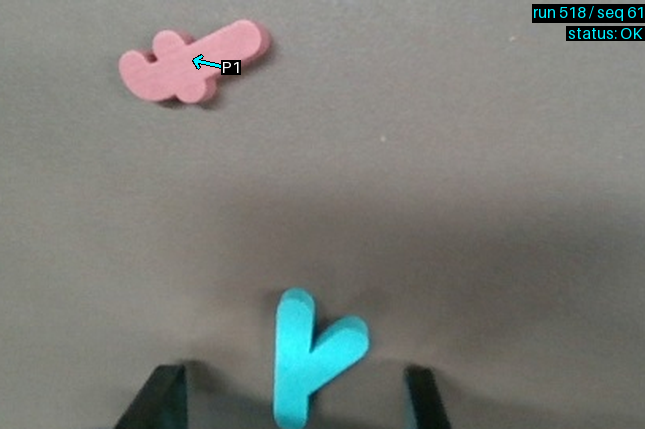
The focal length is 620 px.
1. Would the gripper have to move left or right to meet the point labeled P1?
With respect to the fingers, the point labeled P1 is located on the left.
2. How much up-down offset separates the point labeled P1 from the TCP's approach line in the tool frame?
The up/down offset of the point labeled P1 from the tool axis, in the gripper's own frame, is 8.8 centimetres up.
